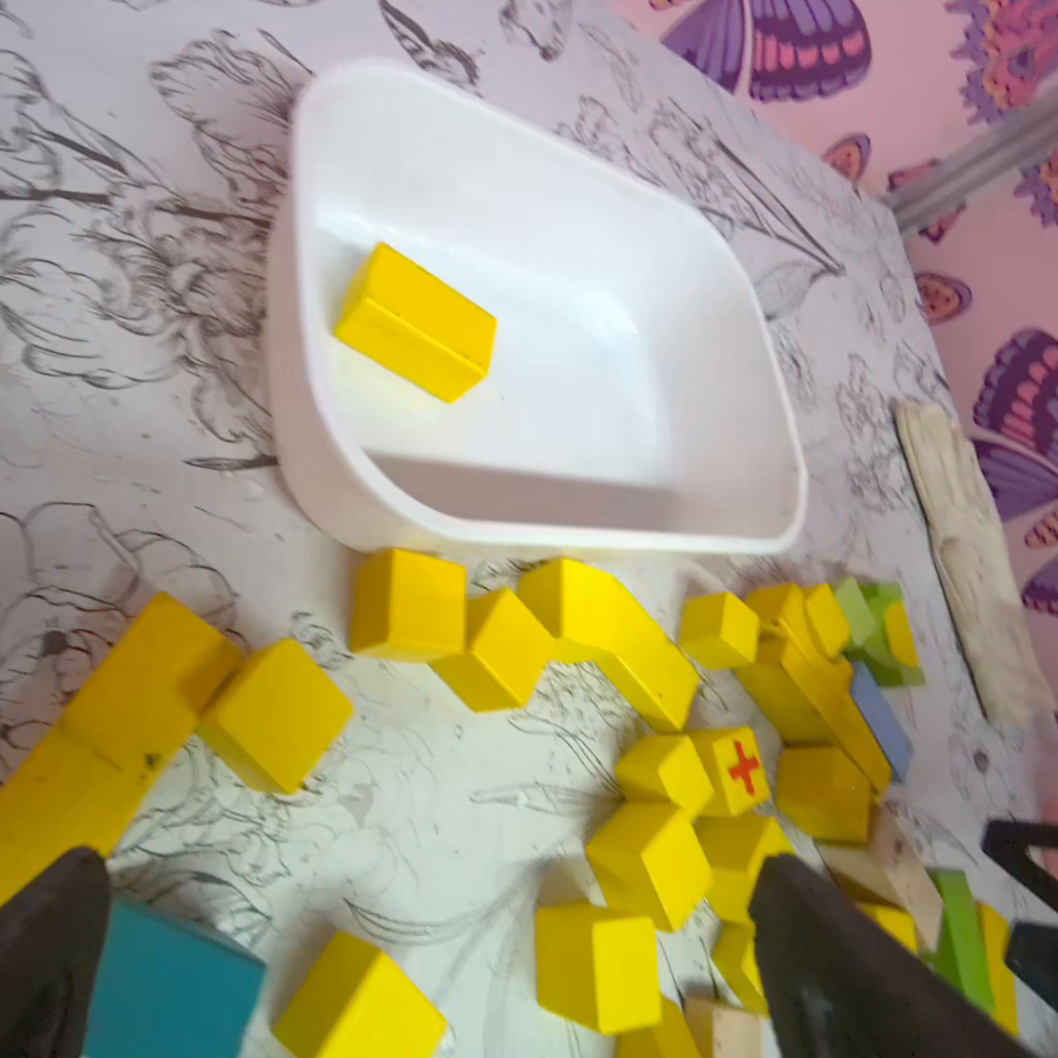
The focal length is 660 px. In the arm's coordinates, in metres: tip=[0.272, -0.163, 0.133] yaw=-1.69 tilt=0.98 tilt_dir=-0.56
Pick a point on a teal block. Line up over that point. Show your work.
Teal block: pixel (168, 998)
Where the gripper would land: (209, 847)
Gap right in the picture ≈ -0.014 m
Gap up in the picture ≈ -0.029 m
Picture right, in the arm's axes = (cos(yaw), sin(yaw)) = (cos(-1.69), sin(-1.69)) = (-0.119, -0.993)
Picture up, in the arm's axes = (-sin(yaw), cos(yaw)) = (0.993, -0.119)
Move = gap right × picture right + gap up × picture up = -0.014 × (-0.119, -0.993) + (-0.029) × (0.993, -0.119) = (-0.027, 0.017) m
Goal = tip + move = (0.272, -0.163) + (-0.027, 0.017) = (0.245, -0.146) m
Distance to move = √((-0.027)² + 0.017²) = 0.032 m
Lined up already (within 0.02 m)? 0.032 ≥ 0.02, so no
